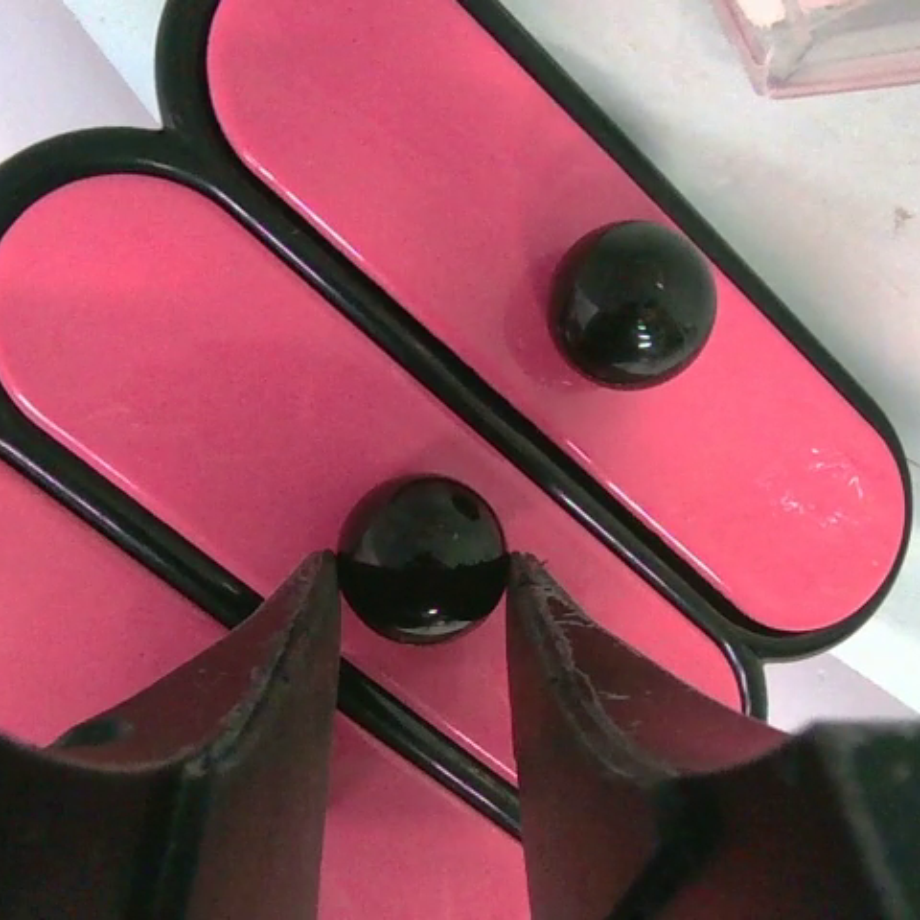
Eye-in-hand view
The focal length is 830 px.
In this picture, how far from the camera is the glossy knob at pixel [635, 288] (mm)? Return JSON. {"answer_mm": 141}
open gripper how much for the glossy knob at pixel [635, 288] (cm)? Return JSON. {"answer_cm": 2.8}
